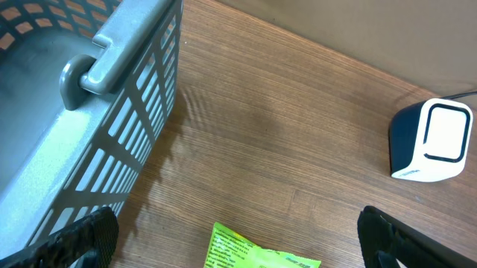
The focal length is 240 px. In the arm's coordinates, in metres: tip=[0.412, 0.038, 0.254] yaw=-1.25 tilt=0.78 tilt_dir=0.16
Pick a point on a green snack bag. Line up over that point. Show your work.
Green snack bag: pixel (234, 253)
Spot straight below the gripper: (209, 214)
Gap right in the picture ≈ 0.033 m
Gap up in the picture ≈ -0.048 m
Picture right, in the arm's axes = (cos(yaw), sin(yaw)) = (cos(-1.25), sin(-1.25)) = (0.315, -0.949)
Picture up, in the arm's axes = (-sin(yaw), cos(yaw)) = (0.949, 0.315)
Move = gap right * picture right + gap up * picture up = 0.033 * (0.315, -0.949) + (-0.048) * (0.949, 0.315) = (-0.035, -0.046) m
Goal = tip + move = (0.412, 0.038) + (-0.035, -0.046) = (0.377, -0.008) m
Length of the move = sqrt((-0.035)^2 + (-0.046)^2) = 0.058 m
Lined up to begin with (within 0.02 m)? 0.058 >= 0.02, so no
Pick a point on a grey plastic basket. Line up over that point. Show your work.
Grey plastic basket: pixel (88, 90)
Spot straight below the gripper: (209, 214)
Gap right in the picture ≈ -0.074 m
Gap up in the picture ≈ 0.059 m
Picture right, in the arm's axes = (cos(yaw), sin(yaw)) = (cos(-1.25), sin(-1.25)) = (0.315, -0.949)
Picture up, in the arm's axes = (-sin(yaw), cos(yaw)) = (0.949, 0.315)
Move = gap right * picture right + gap up * picture up = -0.074 * (0.315, -0.949) + 0.059 * (0.949, 0.315) = (0.033, 0.089) m
Goal = tip + move = (0.412, 0.038) + (0.033, 0.089) = (0.445, 0.127) m
Length of the move = sqrt(0.033^2 + 0.089^2) = 0.095 m
Lined up to begin with (within 0.02 m)? 0.095 >= 0.02, so no
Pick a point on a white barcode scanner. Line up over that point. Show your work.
White barcode scanner: pixel (431, 125)
Spot straight below the gripper: (209, 214)
Gap right in the picture ≈ 0.319 m
Gap up in the picture ≈ 0.129 m
Picture right, in the arm's axes = (cos(yaw), sin(yaw)) = (cos(-1.25), sin(-1.25)) = (0.315, -0.949)
Picture up, in the arm's axes = (-sin(yaw), cos(yaw)) = (0.949, 0.315)
Move = gap right * picture right + gap up * picture up = 0.319 * (0.315, -0.949) + 0.129 * (0.949, 0.315) = (0.223, -0.262) m
Goal = tip + move = (0.412, 0.038) + (0.223, -0.262) = (0.635, -0.224) m
Length of the move = sqrt(0.223^2 + (-0.262)^2) = 0.344 m
Lined up to begin with (within 0.02 m)? 0.344 >= 0.02, so no
